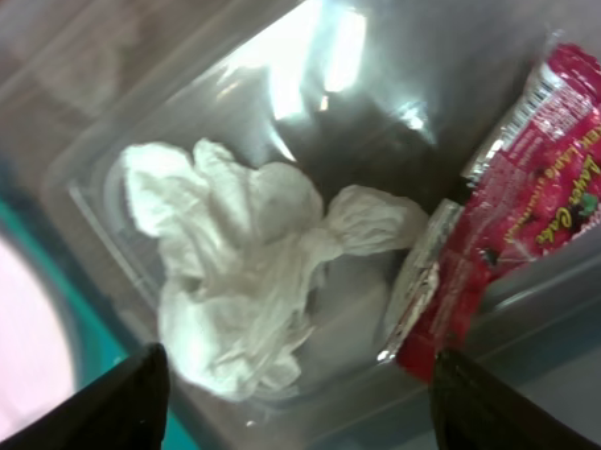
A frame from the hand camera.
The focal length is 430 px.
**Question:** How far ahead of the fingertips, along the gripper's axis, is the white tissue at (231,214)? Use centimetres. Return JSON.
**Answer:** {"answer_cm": 9.7}

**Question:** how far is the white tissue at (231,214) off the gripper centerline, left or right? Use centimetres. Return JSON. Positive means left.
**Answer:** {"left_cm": 2.9}

